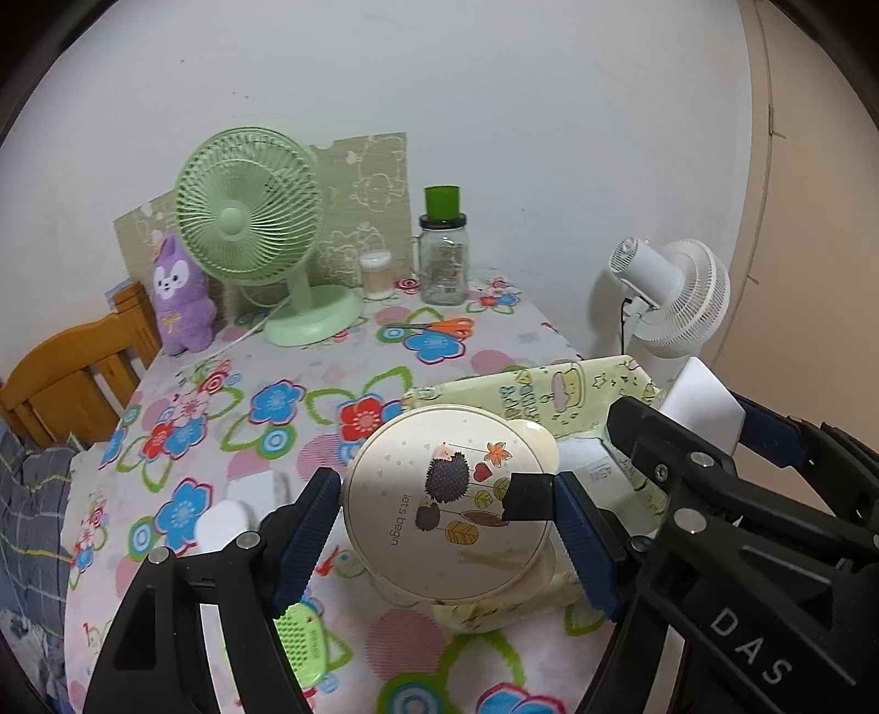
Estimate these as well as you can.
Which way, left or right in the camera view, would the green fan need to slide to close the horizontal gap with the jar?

right

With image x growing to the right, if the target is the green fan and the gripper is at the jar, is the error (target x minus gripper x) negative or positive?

negative

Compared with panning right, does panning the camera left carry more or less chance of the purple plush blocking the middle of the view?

more

